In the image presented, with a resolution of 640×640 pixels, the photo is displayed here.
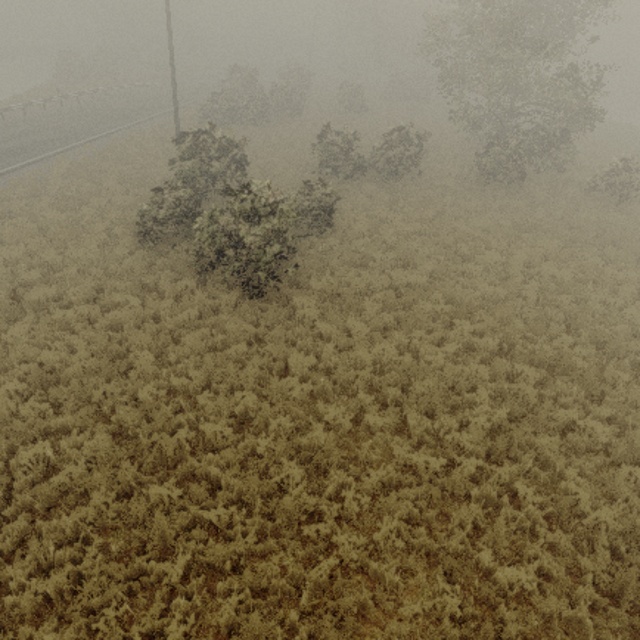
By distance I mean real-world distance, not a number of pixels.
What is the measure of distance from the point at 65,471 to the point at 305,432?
422 centimetres

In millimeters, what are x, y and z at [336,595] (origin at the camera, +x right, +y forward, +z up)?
(290, 7463, -4098)

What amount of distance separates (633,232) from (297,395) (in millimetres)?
17187

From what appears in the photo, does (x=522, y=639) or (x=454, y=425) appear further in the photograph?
(x=454, y=425)

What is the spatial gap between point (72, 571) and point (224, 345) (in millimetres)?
5894

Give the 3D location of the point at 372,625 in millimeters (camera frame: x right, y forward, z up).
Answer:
(784, 7113, -4350)

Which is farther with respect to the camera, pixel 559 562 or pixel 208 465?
pixel 208 465

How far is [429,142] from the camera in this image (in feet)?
104

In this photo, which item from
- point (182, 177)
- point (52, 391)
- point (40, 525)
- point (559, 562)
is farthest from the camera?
point (182, 177)

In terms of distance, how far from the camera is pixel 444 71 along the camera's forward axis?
24.7 metres

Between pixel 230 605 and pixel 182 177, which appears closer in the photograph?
pixel 230 605

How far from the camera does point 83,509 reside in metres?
8.01

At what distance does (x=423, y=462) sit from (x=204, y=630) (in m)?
4.62

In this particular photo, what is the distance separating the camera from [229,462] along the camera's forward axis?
931cm

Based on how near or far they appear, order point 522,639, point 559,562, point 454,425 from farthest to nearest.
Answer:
point 454,425
point 559,562
point 522,639

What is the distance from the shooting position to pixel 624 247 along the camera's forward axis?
57.7ft

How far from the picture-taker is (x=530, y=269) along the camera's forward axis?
1656 cm

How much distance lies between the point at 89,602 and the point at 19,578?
117 centimetres

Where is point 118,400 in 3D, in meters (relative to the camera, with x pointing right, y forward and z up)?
(-4.23, 10.54, -1.66)

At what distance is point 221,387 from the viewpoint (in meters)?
10.6

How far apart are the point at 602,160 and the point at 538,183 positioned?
299 inches
